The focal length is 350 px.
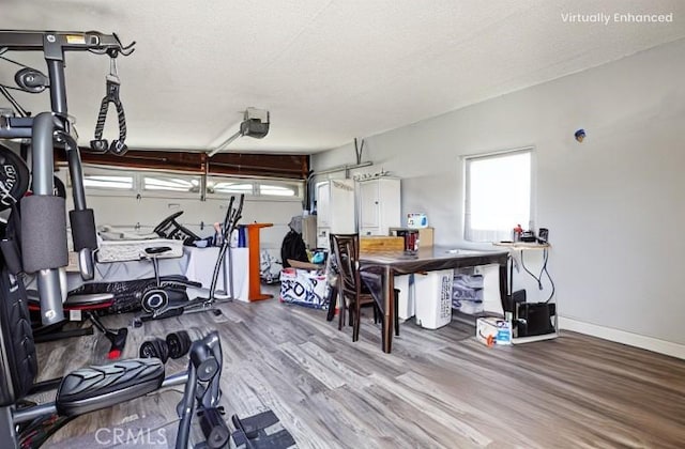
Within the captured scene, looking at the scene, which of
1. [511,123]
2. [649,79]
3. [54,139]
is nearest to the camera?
[54,139]

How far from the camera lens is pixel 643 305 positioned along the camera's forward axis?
2963 mm

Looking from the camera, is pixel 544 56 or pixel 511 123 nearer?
pixel 544 56

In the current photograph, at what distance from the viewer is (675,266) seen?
2.80 meters

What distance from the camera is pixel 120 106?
208 cm

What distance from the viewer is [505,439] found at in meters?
1.79

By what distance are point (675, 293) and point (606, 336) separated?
658 mm

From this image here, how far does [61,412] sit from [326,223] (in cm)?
466

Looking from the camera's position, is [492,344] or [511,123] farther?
[511,123]

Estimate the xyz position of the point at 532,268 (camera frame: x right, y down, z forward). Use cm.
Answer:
(207, 48, 377)

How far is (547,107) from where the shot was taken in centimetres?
359

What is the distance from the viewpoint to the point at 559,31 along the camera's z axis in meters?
2.57

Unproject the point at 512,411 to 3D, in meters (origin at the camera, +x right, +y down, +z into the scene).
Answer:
(1.00, 1.11, 2.05)

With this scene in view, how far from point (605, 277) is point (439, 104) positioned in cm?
255

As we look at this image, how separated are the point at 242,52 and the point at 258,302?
3139mm

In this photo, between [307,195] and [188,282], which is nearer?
[188,282]

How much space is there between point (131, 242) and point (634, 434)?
4488 mm

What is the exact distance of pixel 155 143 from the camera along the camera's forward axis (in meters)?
5.70

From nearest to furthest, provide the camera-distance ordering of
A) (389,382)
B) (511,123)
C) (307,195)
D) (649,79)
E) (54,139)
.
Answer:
(54,139), (389,382), (649,79), (511,123), (307,195)

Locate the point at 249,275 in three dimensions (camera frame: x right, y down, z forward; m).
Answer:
(-1.28, 0.70, 4.78)

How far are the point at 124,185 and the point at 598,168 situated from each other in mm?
6581

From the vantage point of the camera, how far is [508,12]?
2289 mm

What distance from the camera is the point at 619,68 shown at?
3088 millimetres
